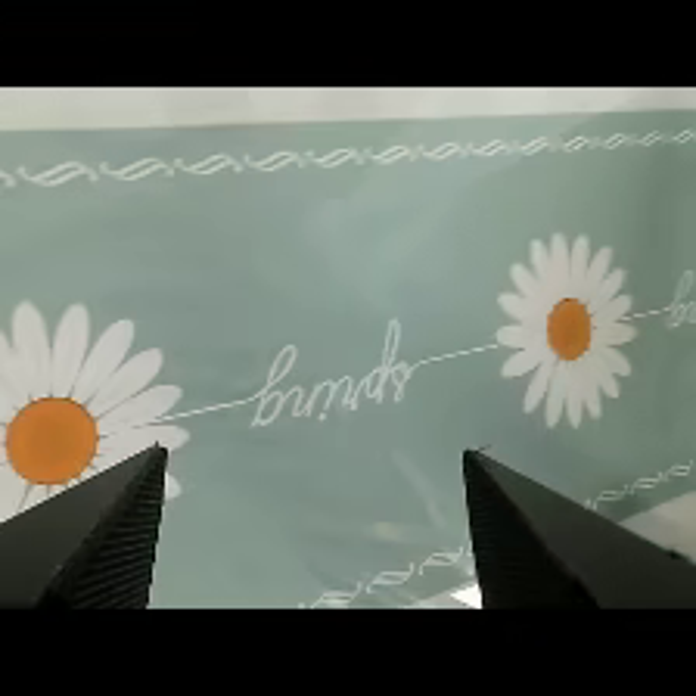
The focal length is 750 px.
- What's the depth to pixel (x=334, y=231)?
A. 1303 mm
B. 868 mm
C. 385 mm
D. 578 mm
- C. 385 mm
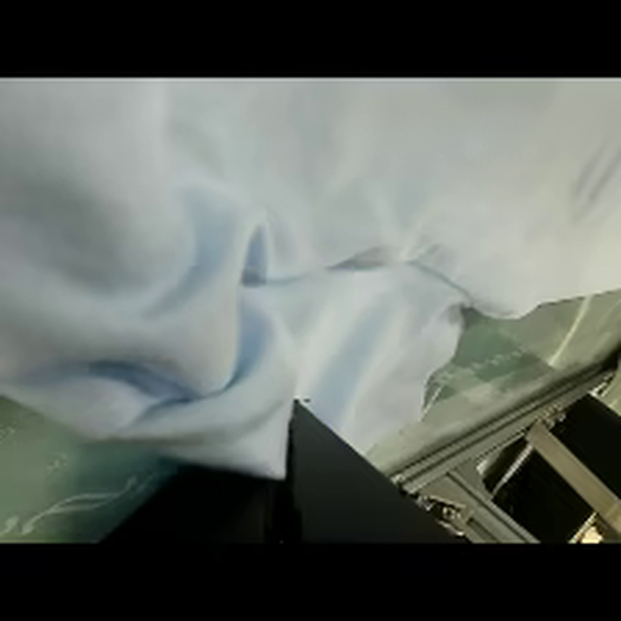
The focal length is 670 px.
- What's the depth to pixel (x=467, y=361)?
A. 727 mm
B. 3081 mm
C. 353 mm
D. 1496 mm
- C. 353 mm
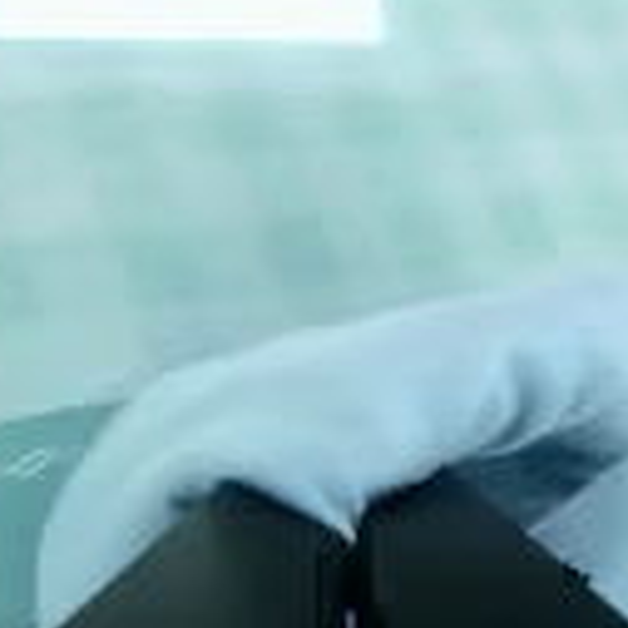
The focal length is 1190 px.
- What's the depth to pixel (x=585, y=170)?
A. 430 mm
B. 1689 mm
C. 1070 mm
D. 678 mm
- D. 678 mm
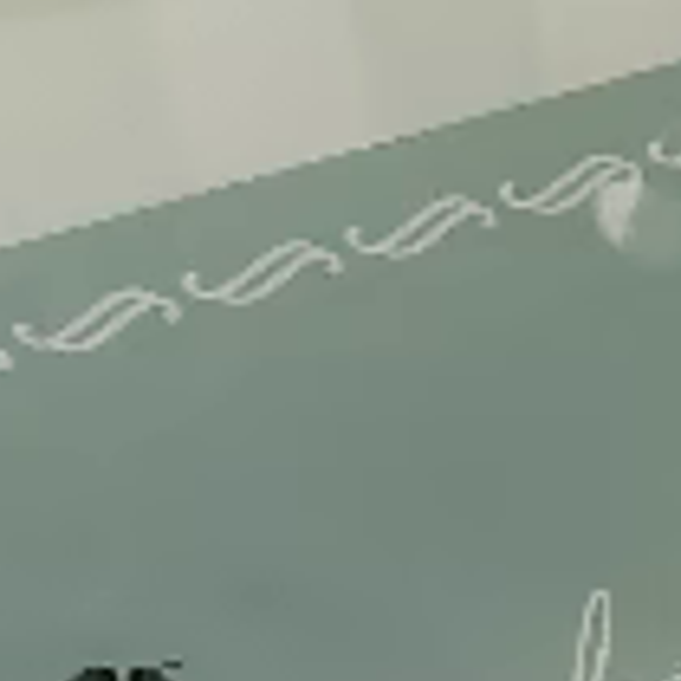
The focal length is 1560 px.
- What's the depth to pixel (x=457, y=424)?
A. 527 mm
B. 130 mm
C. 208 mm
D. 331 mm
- D. 331 mm
